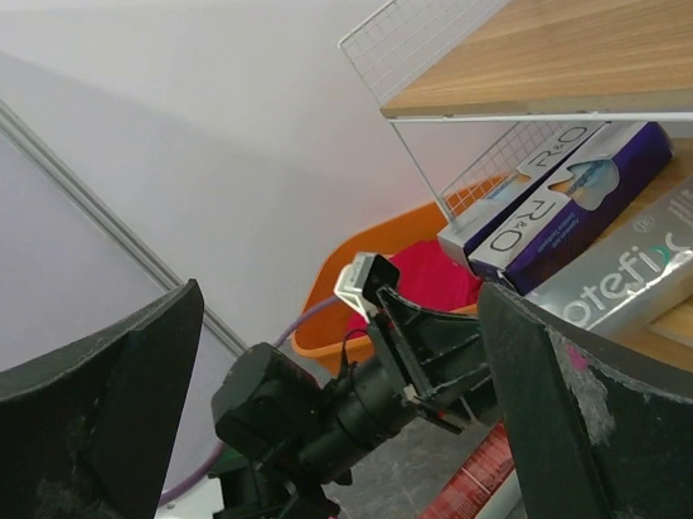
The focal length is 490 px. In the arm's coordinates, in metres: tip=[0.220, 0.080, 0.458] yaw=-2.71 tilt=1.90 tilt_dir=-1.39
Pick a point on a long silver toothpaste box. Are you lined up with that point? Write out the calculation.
Long silver toothpaste box: at (691, 236)
Going straight down, the gripper lands at: (404, 373)
Error right in the picture: about 0.144 m
Error up in the picture: about 0.133 m
Picture right, in the arm's axes = (cos(yaw), sin(yaw)) = (cos(-2.71), sin(-2.71)) = (-0.908, -0.418)
Picture up, in the arm's axes = (-sin(yaw), cos(yaw)) = (0.418, -0.908)
Move = error right * picture right + error up * picture up = 0.144 * (-0.908, -0.418) + 0.133 * (0.418, -0.908) = (-0.075, -0.181) m
Target = tip + move = (0.220, 0.080) + (-0.075, -0.181) = (0.145, -0.101) m
Distance to move = sqrt((-0.075)^2 + (-0.181)^2) = 0.196 m
Lined up (within 0.02 m)? 0.196 >= 0.02, so no
